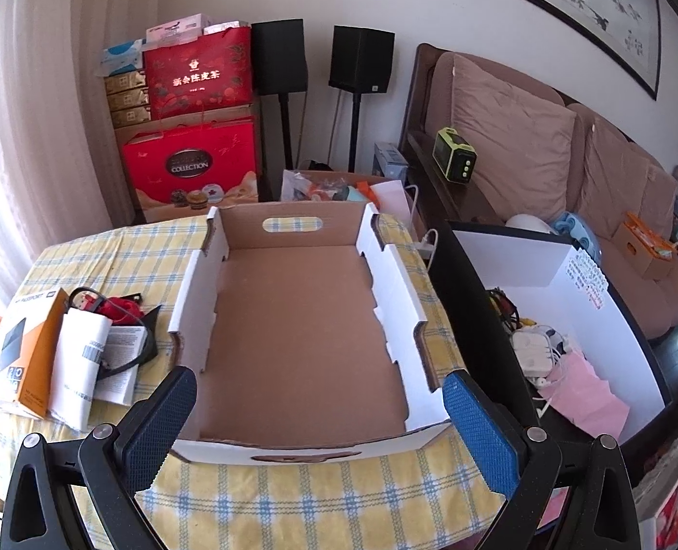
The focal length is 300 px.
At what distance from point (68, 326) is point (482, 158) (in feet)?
3.215

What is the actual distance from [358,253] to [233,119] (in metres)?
0.516

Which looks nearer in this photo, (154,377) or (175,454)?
(175,454)

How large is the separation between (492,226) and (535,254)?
0.118 m

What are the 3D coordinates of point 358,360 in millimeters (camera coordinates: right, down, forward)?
(17, 73, 248)

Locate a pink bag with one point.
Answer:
(587, 396)

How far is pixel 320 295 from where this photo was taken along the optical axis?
0.985 feet

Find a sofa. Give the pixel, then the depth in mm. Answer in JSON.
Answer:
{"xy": [544, 145], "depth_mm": 766}

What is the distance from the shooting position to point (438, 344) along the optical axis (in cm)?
26.9

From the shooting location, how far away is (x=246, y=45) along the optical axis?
522mm

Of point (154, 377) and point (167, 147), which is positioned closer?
point (154, 377)

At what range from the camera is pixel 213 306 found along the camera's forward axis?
26.8cm

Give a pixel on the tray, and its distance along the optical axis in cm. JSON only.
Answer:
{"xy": [308, 338], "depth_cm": 26.0}

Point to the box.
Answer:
(33, 343)

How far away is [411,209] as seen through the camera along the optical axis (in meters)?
0.798

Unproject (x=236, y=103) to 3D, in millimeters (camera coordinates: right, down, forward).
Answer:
(-246, -426, 615)

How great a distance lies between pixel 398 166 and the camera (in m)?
0.890

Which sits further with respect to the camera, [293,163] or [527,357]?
[293,163]

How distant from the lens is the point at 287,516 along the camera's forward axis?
0.148 metres

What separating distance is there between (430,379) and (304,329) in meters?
0.127

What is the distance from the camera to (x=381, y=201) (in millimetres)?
799
